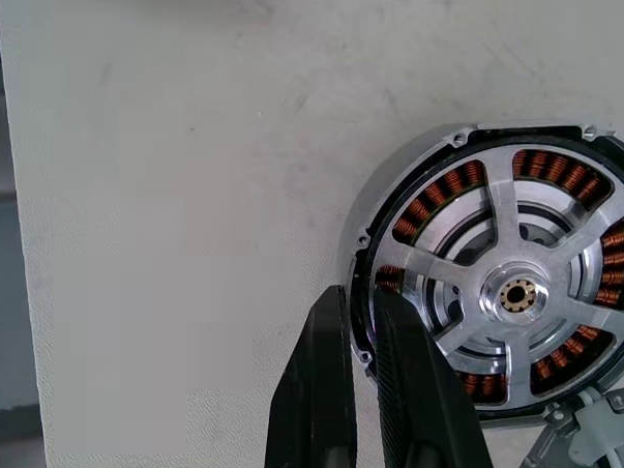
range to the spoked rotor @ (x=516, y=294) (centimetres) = 10.4
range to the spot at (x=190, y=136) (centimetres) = 13.8
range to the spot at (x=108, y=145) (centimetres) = 13.4
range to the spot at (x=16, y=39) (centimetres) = 13.2
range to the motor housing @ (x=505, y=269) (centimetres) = 10.2
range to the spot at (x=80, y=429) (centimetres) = 12.6
